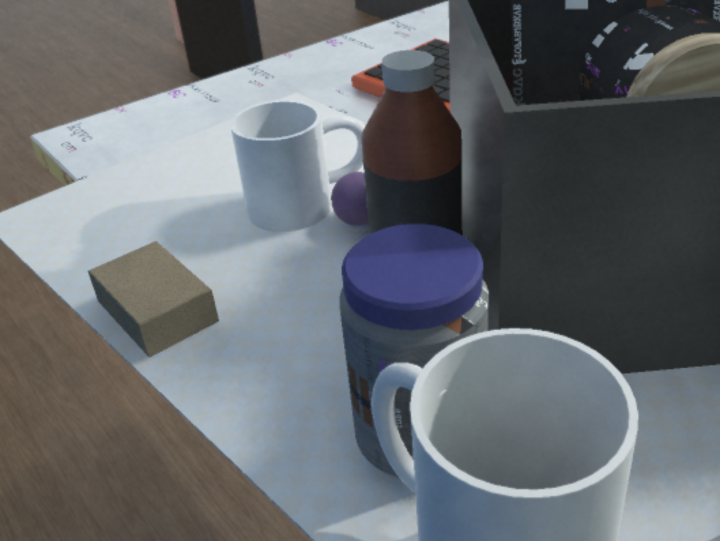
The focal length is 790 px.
So which is further, the ball at (x=350, y=199) or the mug at (x=515, y=438)?
ball

What's the depth to point (x=664, y=203)? (in metres) Just the number.
0.375

camera to point (x=645, y=361) longer than camera to point (x=360, y=354)? Write 1 for yes and 0 for no.
1

Of point (x=271, y=305) and point (x=100, y=365), which is a longer way from the camera?
point (x=100, y=365)

the depth at point (x=377, y=258)? (in metres) Just the number.
0.358

Does the gap between the lens and point (x=372, y=511) exceed 0.3 metres? Write 1 for yes and 0 for no.
1

